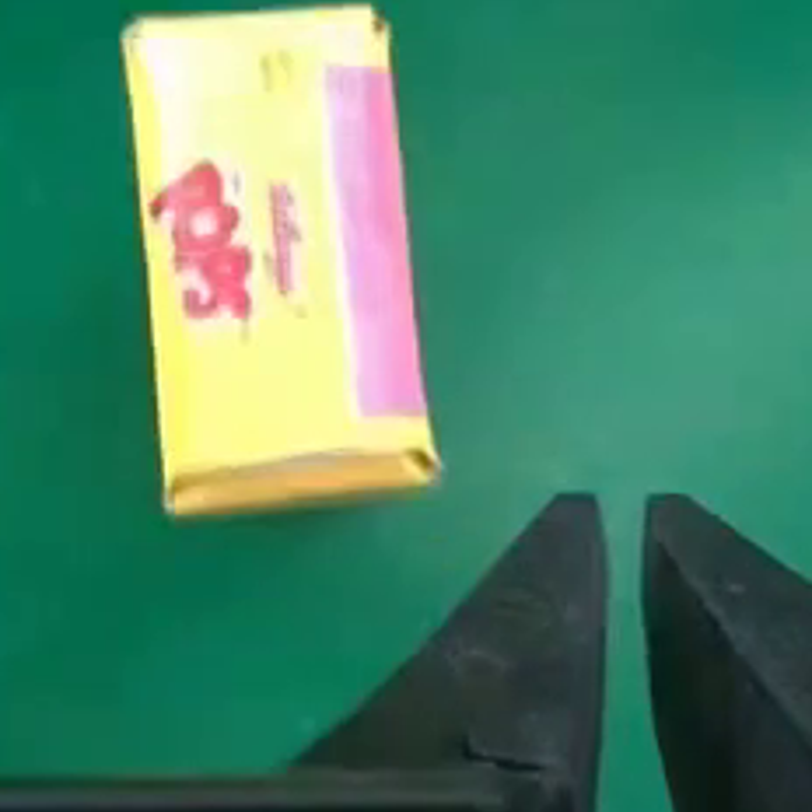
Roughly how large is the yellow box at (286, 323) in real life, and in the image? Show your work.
True size: about 7.4 cm
Opposite edges: (258, 15), (303, 503)
Size in pixels = sqrt((303 - 258)^2 + (503 - 15)^2) = 490 px
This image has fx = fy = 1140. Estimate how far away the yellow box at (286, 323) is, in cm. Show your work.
Depth = focal length * true size / size in pixels = 1140 * 7.4 / 490 = 17.2 cm
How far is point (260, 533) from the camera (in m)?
0.28
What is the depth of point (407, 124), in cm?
30.4
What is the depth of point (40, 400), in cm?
27.6
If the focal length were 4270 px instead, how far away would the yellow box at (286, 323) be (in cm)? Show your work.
Depth = focal length * true size / size in pixels = 4270 * 7.4 / 490 = 64.5 cm
